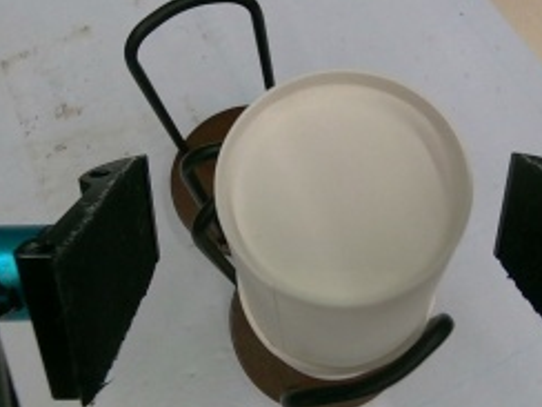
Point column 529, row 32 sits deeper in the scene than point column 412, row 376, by 9.2 centimetres.
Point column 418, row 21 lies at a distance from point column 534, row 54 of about 8.7 centimetres.
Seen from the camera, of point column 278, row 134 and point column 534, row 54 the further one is point column 534, row 54.
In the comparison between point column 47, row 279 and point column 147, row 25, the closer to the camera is point column 47, row 279.
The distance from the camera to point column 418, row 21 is 36.7 centimetres.
